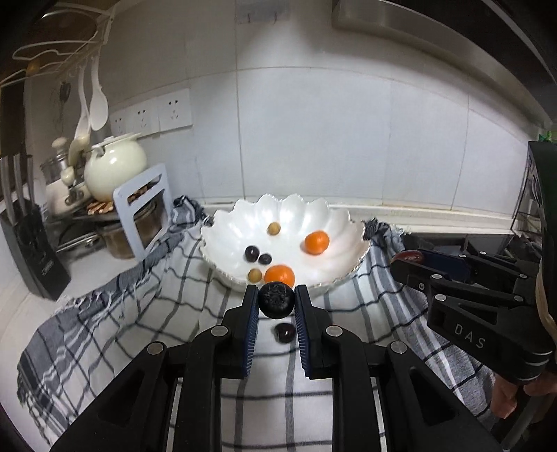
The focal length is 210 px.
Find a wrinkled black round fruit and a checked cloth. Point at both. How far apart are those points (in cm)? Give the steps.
Wrinkled black round fruit: at (276, 300), depth ≈ 11.1 cm
Checked cloth: at (139, 313), depth ≈ 27.6 cm
Offset in the image plane ≈ 23.5 cm
Depth offset = 27.6 - 11.1 = 16.5 cm
Straight-line distance = sqrt(offset in the image plane^2 + depth offset^2) = sqrt(23.5^2 + 16.5^2) = 28.7 cm
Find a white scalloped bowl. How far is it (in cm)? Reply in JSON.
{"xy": [223, 240], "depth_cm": 38.8}
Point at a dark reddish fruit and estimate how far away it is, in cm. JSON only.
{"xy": [285, 333], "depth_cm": 24.3}
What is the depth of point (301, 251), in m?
0.402
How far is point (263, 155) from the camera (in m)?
0.447
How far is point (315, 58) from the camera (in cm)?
32.0
